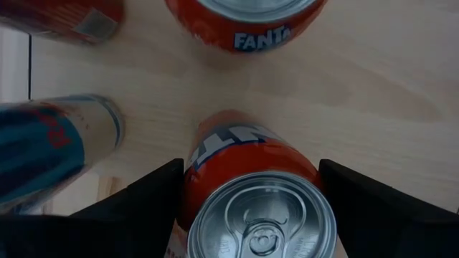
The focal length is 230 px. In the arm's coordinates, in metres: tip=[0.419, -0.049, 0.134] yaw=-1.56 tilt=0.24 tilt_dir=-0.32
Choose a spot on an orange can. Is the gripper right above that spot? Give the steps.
Orange can: at (251, 193)
Where the gripper would land: (252, 171)
Offset right in the image: about -0.006 m
Offset up in the image: about 0.001 m
Image right, in the arm's axes = (cos(yaw), sin(yaw)) = (cos(-1.56), sin(-1.56)) = (0.011, -1.000)
Image up, in the arm's axes = (-sin(yaw), cos(yaw)) = (1.000, 0.011)
Move = offset right * image right + offset up * image up = -0.006 * (0.011, -1.000) + 0.001 * (1.000, 0.011) = (0.001, 0.006) m
Target = tip + move = (0.419, -0.049) + (0.001, 0.006) = (0.420, -0.043) m
Distance to move = sqrt(0.001^2 + 0.006^2) = 0.006 m
Lined up (within 0.02 m)? 0.006 < 0.02, so yes
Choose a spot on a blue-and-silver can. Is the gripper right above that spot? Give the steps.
Blue-and-silver can: at (50, 151)
Where the gripper would land: (252, 171)
Offset right in the image: about -0.094 m
Offset up in the image: about 0.010 m
Image right, in the arm's axes = (cos(yaw), sin(yaw)) = (cos(-1.56), sin(-1.56)) = (0.011, -1.000)
Image up, in the arm's axes = (-sin(yaw), cos(yaw)) = (1.000, 0.011)
Move = offset right * image right + offset up * image up = -0.094 * (0.011, -1.000) + 0.010 * (1.000, 0.011) = (0.009, 0.094) m
Target = tip + move = (0.419, -0.049) + (0.009, 0.094) = (0.428, 0.045) m
Distance to move = sqrt(0.009^2 + 0.094^2) = 0.094 m
Lined up (within 0.02 m)? 0.094 >= 0.02, so no
